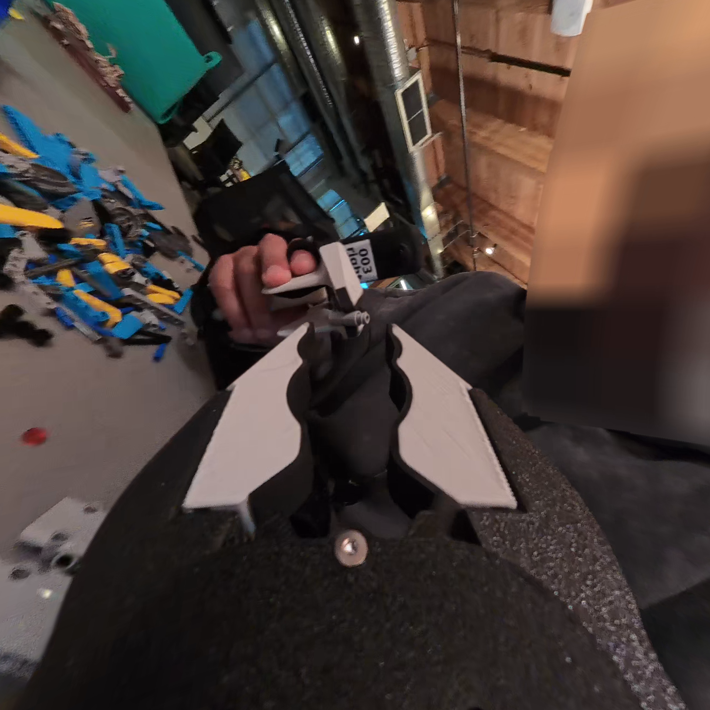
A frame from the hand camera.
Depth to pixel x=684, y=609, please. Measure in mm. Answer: 194 millimetres
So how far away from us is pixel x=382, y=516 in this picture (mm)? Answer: 316 millimetres
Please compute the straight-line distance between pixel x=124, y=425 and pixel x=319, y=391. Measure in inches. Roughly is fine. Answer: 11 inches
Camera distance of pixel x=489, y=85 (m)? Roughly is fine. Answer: 3.15 metres
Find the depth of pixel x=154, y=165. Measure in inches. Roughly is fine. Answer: 26 inches
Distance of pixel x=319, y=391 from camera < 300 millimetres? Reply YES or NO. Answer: NO
